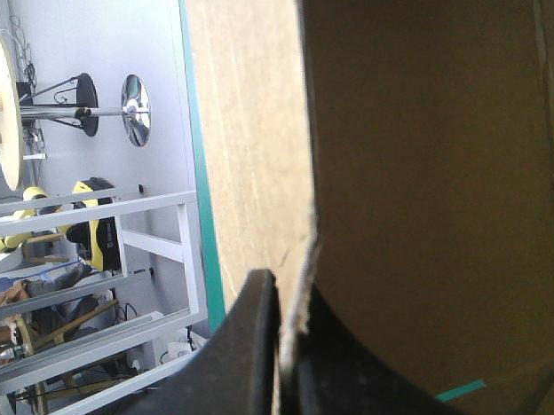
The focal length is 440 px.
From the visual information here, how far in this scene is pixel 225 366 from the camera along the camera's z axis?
0.07m

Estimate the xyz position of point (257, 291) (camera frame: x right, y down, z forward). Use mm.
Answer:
(-4, 19, 101)

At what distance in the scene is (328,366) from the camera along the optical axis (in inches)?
2.88

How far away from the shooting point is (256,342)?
3.20 inches

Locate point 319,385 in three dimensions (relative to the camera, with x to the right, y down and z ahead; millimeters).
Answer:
(6, 26, 67)

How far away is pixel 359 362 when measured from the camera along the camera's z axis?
0.07m

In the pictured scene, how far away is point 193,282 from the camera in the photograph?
3051 mm

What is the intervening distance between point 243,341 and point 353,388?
2.3cm

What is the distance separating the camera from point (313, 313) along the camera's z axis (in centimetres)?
9.1

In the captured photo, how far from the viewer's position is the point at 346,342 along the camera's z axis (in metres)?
0.08

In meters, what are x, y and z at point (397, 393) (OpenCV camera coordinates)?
(0.017, 0.026, 0.064)

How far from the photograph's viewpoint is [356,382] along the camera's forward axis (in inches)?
2.68

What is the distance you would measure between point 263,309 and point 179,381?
0.03 m

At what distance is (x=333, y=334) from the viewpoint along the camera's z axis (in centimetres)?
8.3
